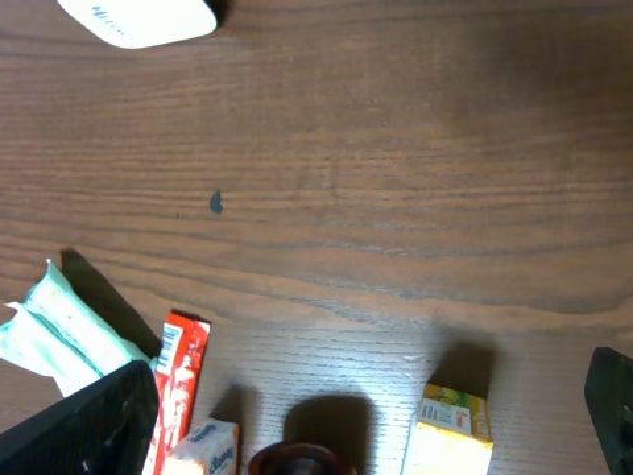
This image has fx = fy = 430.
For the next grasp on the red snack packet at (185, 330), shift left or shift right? Left
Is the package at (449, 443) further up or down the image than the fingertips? Down
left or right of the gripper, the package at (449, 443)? Right
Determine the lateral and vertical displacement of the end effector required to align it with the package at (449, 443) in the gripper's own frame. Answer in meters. 0.043 m right and 0.108 m down
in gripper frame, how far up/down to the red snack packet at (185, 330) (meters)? 0.113 m down
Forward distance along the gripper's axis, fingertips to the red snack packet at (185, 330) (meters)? 0.171 m
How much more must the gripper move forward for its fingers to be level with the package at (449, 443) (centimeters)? 7.6 cm
